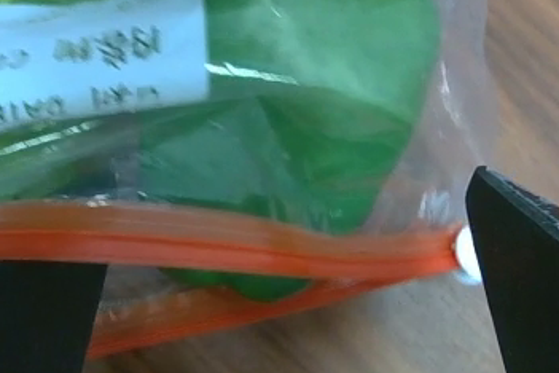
Which way would a fan aimed from the green pepper near (316, 61) at the orange zipper strip near (125, 236) push the air, left or right as seen by the camera?
(a) left
(b) right
-> (a)
Suppose the photo is turned upside down. Does the green pepper near (316, 61) end up nearer the top than the orange zipper strip near (125, 236)?
(a) no
(b) yes
-> (a)
If you spun the picture half a turn, which of the orange zipper strip near (125, 236) or the green pepper near (316, 61) would sit higher in the frame?
(a) the orange zipper strip
(b) the green pepper
-> (a)
